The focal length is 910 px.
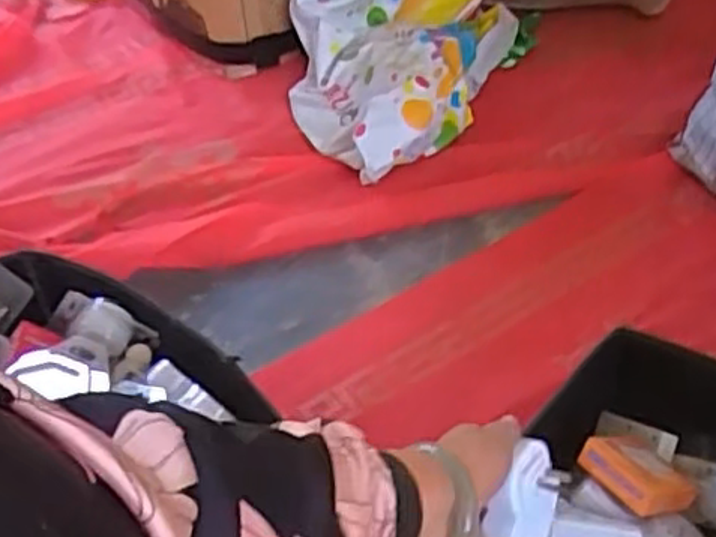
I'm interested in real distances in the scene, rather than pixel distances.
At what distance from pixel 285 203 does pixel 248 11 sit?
0.420 metres

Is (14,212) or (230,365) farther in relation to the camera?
(14,212)

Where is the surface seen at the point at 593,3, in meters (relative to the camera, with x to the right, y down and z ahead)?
(0.401, -0.447, 1.542)

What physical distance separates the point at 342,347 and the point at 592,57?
67.9cm

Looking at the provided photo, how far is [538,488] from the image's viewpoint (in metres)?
0.605

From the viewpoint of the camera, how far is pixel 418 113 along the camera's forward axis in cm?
122.3

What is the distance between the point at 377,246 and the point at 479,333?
20.6cm

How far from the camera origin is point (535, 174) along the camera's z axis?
4.112 ft

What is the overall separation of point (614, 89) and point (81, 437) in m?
1.223

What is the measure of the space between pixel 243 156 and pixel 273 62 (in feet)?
0.921

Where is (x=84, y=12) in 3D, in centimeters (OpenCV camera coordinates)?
(-54.1, -50.8, 183.8)

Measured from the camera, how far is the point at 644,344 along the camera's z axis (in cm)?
80.5

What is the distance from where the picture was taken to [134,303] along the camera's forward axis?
2.966 feet

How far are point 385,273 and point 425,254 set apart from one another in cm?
6.1

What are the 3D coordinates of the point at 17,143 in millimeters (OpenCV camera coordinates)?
(-533, -196, 1450)

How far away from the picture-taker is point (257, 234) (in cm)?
122.8

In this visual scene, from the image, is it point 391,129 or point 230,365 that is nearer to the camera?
point 230,365

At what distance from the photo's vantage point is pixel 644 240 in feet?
3.827

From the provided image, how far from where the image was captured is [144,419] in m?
0.341

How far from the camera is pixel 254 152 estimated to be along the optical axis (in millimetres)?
1377
